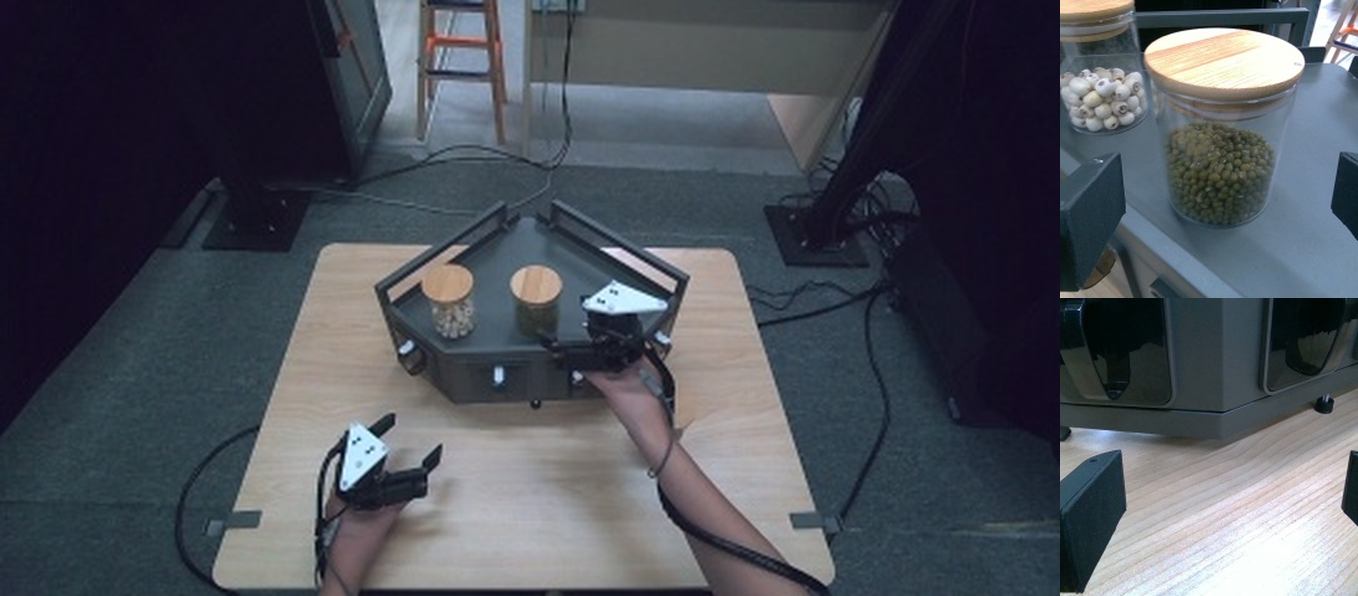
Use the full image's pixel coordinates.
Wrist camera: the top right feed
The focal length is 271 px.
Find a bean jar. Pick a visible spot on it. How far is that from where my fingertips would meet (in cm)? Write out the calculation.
Where the fingertips would meet: at (1227, 164), depth ≈ 11.2 cm
Bean jar: at (1223, 131), depth ≈ 12.4 cm
Forward = object depth - fingertip depth = 12.4 - 11.2 = 1.2 cm
Right of the fingertips ≈ -0.1 cm
Down from the fingertips ≈ -1.5 cm
Distance = √(forward² + right² + down²) = √(1.2² + (-0.1)² + (-1.5)²) = 1.9 cm
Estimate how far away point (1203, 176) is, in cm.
14.2
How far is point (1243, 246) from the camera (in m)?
0.156
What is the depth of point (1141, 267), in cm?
16.0
